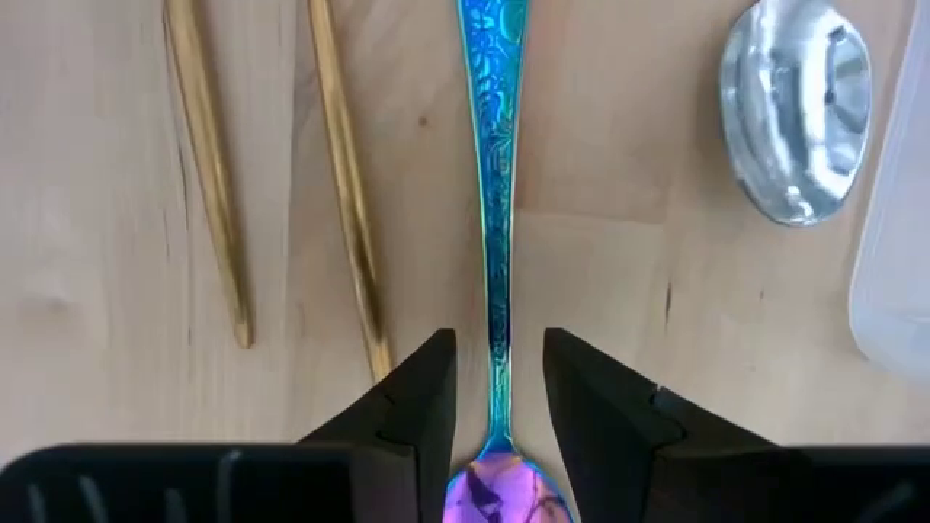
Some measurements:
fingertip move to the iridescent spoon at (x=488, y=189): Left: 0.005 metres / up: 0.034 metres / forward: 0.011 metres
